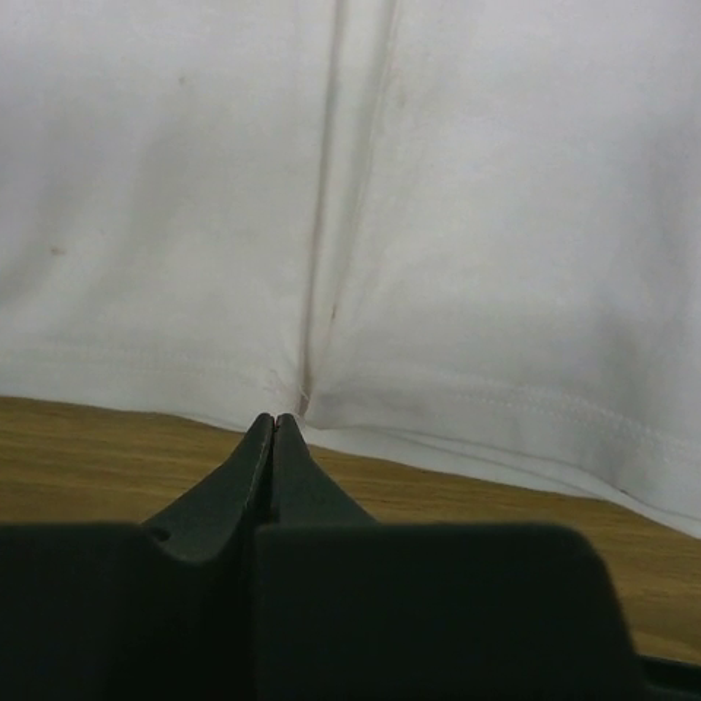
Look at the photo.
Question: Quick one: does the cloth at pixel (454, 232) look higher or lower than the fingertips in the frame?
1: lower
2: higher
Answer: 2

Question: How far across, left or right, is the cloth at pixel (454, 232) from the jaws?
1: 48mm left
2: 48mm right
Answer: 2

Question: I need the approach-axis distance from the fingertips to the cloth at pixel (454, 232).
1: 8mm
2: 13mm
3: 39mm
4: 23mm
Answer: 3

